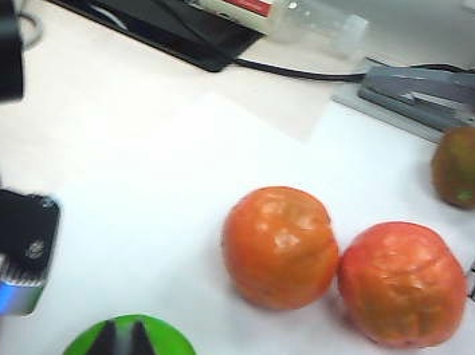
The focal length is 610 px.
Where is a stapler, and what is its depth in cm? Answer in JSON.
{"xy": [444, 101], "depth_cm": 55.7}
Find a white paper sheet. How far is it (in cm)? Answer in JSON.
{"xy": [137, 249], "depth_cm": 43.8}
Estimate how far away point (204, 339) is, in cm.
38.7
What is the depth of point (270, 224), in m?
0.38
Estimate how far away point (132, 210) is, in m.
0.47
